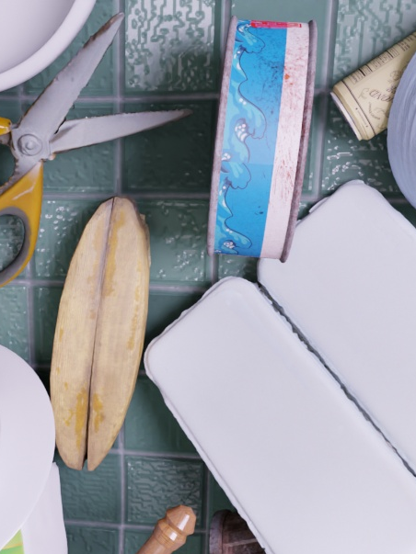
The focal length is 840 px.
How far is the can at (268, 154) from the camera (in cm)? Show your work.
Edges: (275, 21), (250, 257)
Actual size ≈ 13.1 cm
Size in the image = √((275 - 250)² + (257 - 21)²) = 237 px
Distance = focal length × actual size / size in the image = 840 × 13.1 / 237 = 46.4 cm
